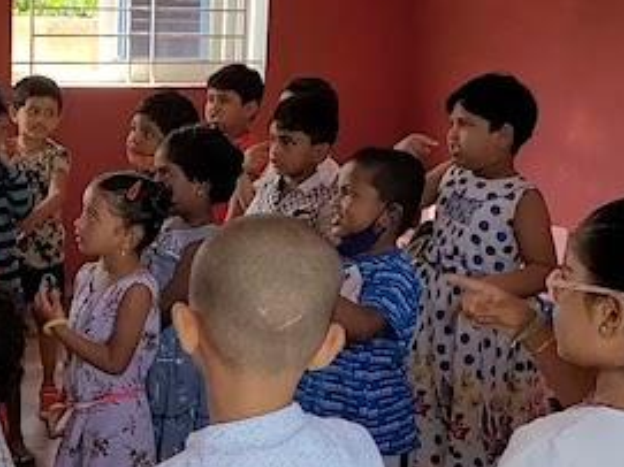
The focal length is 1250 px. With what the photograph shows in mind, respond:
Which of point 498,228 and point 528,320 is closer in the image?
point 528,320

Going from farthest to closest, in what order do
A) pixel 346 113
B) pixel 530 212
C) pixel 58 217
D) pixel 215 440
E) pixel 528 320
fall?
pixel 346 113 > pixel 58 217 > pixel 530 212 > pixel 528 320 > pixel 215 440

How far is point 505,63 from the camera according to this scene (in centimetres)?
587

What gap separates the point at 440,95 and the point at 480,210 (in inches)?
128

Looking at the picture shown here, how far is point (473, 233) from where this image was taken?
3.13m

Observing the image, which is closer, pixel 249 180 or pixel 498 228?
pixel 498 228

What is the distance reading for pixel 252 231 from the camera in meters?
1.40

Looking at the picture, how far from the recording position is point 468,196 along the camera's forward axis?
3.18 meters

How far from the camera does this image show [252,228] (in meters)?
1.40

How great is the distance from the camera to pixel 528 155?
5.75m

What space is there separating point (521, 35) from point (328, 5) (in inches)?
38.2

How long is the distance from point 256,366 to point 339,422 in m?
0.16

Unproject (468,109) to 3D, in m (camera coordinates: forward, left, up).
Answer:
(3.13, -0.38, 0.30)

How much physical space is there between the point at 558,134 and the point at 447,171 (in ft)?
7.63

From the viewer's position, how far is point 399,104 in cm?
648

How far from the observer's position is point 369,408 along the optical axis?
265 cm

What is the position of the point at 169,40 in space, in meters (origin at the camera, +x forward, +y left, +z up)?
(6.03, 0.69, 0.94)

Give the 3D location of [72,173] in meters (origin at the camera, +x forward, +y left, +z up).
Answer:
(5.64, 1.09, 0.28)

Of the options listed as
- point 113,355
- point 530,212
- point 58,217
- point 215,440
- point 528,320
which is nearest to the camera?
point 215,440

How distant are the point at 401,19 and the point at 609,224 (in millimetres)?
4878

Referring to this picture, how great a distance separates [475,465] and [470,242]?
568 millimetres

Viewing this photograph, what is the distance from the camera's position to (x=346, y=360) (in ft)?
8.73

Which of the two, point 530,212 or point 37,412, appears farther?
point 37,412
